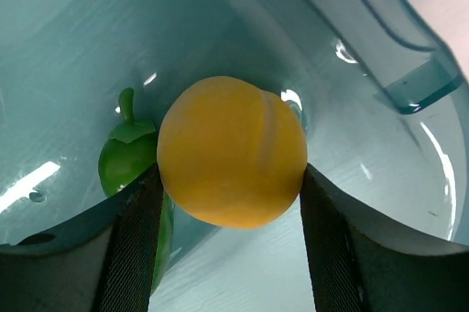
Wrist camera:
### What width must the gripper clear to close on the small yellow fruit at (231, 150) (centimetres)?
Best guess: 6 centimetres.

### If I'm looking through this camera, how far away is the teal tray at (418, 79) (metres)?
0.17 metres from the camera.

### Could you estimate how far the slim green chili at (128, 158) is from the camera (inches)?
Roughly 6 inches from the viewpoint.

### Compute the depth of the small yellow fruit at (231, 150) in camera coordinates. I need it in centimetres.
The depth is 12 centimetres.

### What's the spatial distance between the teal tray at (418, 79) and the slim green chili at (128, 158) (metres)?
0.14 metres or so.

